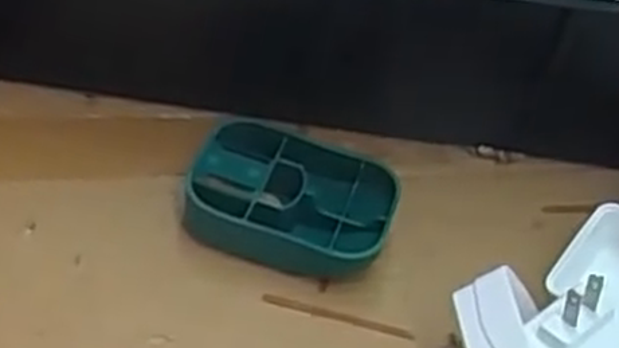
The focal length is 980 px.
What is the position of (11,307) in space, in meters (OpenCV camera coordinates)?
(-0.122, 0.055, 0.400)

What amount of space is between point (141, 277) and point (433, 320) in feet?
0.425

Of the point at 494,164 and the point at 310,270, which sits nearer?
the point at 310,270

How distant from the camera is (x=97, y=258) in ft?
1.405

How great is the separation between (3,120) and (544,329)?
0.277 metres

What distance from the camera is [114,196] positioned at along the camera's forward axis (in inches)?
17.97

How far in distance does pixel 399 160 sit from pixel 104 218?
0.510 ft

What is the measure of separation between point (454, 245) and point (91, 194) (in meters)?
0.176

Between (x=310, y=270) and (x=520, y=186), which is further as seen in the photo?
(x=520, y=186)

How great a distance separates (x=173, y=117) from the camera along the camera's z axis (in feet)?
1.634

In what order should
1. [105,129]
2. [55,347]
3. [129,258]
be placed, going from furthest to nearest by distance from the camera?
1. [105,129]
2. [129,258]
3. [55,347]

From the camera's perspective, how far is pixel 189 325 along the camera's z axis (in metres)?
0.412

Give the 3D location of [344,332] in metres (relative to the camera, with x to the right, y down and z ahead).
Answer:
(0.015, 0.069, 0.422)

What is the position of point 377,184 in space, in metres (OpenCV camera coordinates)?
(0.033, 0.005, 0.466)

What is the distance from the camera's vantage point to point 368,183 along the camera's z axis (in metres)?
0.467

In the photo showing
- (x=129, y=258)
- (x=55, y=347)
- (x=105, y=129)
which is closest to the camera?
(x=55, y=347)

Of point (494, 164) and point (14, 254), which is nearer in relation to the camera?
point (14, 254)

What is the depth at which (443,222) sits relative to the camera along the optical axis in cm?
49.0

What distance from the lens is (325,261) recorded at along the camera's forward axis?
42.8 cm

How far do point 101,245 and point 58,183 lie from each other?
44 millimetres

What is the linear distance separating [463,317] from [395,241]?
8.2cm

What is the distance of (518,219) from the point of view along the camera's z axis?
1.612ft

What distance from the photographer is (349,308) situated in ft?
1.414
